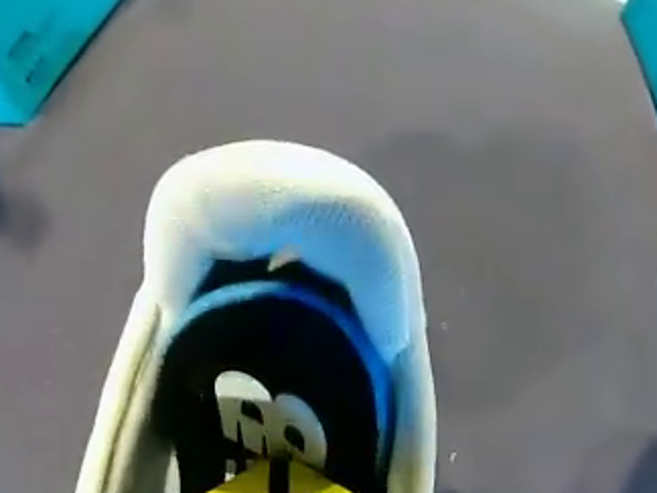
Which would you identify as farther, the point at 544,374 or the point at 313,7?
the point at 313,7

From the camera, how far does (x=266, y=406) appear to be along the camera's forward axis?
9.4cm

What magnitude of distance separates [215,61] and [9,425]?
0.715 ft

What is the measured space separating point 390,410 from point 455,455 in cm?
8.5

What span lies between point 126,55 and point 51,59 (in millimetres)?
48

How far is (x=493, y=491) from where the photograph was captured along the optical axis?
146 mm

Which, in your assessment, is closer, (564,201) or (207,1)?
(564,201)

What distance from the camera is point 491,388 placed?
6.42 inches

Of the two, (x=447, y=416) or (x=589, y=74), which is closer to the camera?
(x=447, y=416)

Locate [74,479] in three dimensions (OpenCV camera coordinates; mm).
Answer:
(-104, 94, 134)

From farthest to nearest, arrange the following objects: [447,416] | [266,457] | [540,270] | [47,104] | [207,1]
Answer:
[207,1]
[47,104]
[540,270]
[447,416]
[266,457]

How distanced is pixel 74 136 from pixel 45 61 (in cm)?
6.0

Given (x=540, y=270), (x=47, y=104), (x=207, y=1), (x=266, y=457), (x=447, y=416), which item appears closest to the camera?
(x=266, y=457)

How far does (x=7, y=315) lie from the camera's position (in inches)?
6.24

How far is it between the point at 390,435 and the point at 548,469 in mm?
114

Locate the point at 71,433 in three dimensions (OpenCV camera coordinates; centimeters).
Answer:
(-10.6, 7.6, 14.2)

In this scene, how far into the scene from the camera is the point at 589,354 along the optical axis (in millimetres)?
172

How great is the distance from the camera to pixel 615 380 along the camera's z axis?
16.8 centimetres

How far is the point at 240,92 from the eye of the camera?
214 mm

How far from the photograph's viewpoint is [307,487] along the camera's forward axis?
3.28 inches

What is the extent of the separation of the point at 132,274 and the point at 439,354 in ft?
0.441

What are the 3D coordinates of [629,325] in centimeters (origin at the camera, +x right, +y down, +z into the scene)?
(15.9, 3.4, 18.0)

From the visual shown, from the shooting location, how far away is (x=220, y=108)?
20.9 cm
